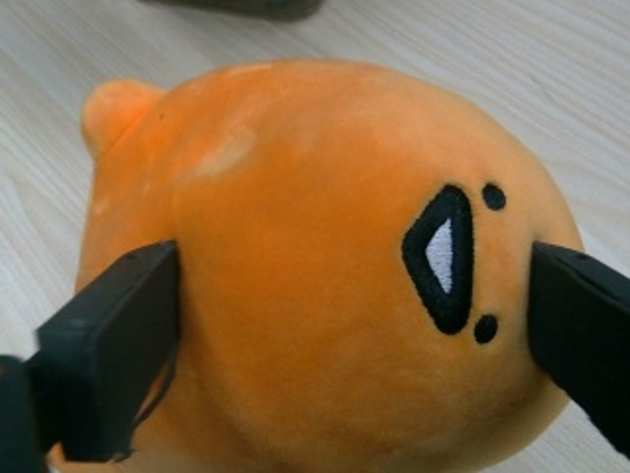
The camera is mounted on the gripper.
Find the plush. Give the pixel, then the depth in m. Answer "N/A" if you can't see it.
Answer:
(329, 274), 0.082 m
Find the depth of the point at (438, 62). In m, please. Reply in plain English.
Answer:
Depth: 0.237 m.
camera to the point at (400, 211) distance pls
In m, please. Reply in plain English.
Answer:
About 0.082 m.
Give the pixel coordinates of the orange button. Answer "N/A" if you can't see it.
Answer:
N/A
